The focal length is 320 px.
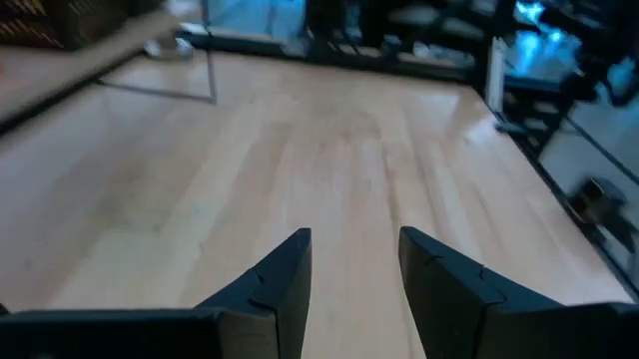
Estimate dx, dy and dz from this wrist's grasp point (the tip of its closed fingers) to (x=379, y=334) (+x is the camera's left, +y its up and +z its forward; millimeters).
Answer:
(-37, -104, 151)

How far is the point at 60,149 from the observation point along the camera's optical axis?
39.9 centimetres

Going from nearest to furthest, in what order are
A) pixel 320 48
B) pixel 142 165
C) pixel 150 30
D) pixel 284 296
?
pixel 284 296 < pixel 150 30 < pixel 142 165 < pixel 320 48

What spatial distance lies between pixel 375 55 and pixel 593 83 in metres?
0.490

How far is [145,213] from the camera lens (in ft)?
1.091

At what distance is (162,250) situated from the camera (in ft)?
0.984

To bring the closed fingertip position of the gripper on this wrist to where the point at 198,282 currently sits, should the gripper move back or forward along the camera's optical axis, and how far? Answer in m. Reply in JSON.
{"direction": "forward", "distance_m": 0.169}

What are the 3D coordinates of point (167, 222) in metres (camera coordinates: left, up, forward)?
(0.157, -0.041, 0.326)

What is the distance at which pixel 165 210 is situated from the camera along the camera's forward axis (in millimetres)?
338

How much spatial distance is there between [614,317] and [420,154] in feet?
1.522

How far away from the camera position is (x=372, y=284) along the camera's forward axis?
29.6cm

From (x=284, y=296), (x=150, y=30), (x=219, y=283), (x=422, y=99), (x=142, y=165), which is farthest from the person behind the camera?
(x=422, y=99)

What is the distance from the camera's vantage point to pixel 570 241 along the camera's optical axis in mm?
368

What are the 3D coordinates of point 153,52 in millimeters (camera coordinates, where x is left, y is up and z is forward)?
(343, 266, 652)

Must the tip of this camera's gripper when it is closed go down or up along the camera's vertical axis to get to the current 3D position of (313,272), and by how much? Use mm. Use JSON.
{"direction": "down", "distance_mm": 64}

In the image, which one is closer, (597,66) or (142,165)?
(142,165)

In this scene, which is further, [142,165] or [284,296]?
[142,165]

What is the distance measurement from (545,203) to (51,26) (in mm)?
549

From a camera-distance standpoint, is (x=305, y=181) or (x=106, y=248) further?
(x=305, y=181)

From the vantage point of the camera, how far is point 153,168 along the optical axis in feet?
1.278

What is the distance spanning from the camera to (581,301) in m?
0.306

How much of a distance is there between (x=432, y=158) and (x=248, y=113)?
0.297 metres

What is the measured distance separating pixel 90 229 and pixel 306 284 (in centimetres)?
31.0

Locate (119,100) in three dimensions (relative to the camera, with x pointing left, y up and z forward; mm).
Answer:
(325, 133, 513)

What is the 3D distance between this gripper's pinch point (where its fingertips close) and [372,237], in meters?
0.239

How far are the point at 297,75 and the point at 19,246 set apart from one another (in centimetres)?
52.3

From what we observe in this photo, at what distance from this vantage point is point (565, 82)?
753mm
